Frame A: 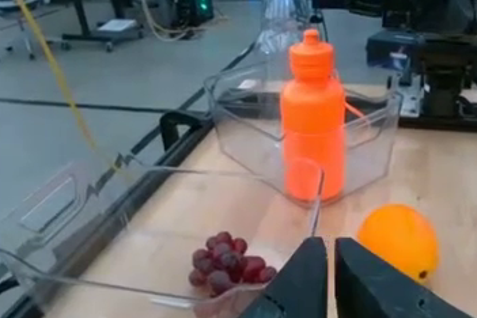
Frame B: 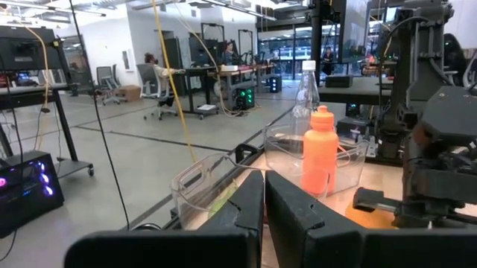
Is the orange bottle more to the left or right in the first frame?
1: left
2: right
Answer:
2
